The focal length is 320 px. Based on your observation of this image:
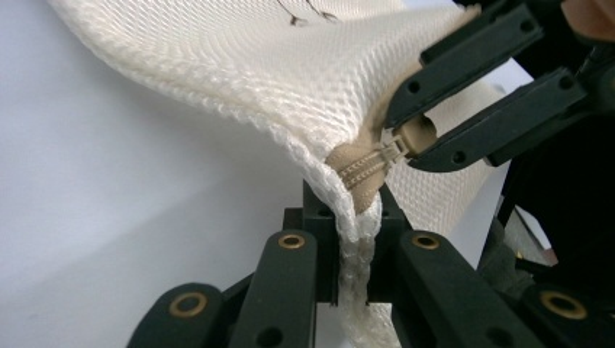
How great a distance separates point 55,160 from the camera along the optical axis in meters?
0.09

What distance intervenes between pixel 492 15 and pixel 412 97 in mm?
29

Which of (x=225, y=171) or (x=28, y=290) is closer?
(x=28, y=290)

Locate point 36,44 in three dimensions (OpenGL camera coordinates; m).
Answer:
(-0.093, 0.045, -0.108)

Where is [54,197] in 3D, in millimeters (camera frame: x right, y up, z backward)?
(-70, -7, -86)

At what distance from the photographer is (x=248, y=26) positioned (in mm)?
161

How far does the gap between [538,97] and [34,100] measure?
0.463ft

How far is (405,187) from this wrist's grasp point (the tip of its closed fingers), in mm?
45

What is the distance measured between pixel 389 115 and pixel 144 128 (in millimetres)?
85

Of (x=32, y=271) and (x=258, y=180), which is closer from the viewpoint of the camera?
(x=32, y=271)

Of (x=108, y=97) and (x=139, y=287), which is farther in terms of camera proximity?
(x=108, y=97)

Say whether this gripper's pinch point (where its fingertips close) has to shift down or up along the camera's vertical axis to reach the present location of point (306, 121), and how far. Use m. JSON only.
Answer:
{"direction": "up", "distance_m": 0.021}

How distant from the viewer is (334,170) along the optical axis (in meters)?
0.07

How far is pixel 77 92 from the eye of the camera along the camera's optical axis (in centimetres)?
10.6

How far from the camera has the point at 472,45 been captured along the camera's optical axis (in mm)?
74

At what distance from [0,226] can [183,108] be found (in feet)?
0.22

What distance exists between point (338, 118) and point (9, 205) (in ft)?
0.29

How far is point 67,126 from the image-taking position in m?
0.10

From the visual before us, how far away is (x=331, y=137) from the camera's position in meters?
0.08

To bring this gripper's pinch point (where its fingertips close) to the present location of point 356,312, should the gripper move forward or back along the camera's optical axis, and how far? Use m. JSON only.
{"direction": "back", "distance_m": 0.033}

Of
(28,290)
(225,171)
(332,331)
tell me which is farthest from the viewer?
(225,171)

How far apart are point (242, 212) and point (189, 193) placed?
0.76 inches

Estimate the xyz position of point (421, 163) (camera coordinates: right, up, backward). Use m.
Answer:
(0.028, 0.003, -0.079)

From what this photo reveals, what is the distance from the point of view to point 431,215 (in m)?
0.15

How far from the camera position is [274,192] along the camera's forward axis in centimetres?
12.3

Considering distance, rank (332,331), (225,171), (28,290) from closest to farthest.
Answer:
(28,290)
(332,331)
(225,171)

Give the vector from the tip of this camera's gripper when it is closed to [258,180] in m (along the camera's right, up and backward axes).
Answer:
(-0.029, 0.005, -0.009)
